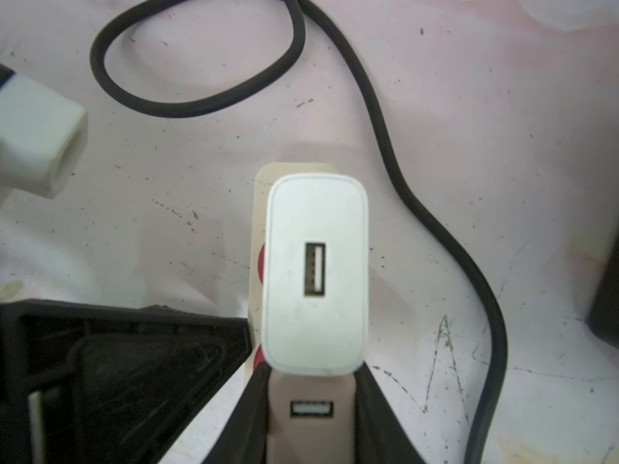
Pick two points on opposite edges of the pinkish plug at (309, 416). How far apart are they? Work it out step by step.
Real size: about 2.4 cm
Edge pixels: (268, 416), (354, 418)
Size in the image = sqrt((354 - 268)^2 + (418 - 416)^2) = 86 px
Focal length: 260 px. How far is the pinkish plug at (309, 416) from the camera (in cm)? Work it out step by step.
Distance = focal length * real size / size in the image = 260 * 2.4 / 86 = 7.3 cm
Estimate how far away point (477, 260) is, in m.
0.15
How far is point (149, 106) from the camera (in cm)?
13.5
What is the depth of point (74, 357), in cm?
7.2
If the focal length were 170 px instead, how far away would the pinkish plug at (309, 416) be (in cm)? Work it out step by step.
Distance = focal length * real size / size in the image = 170 * 2.4 / 86 = 4.7 cm
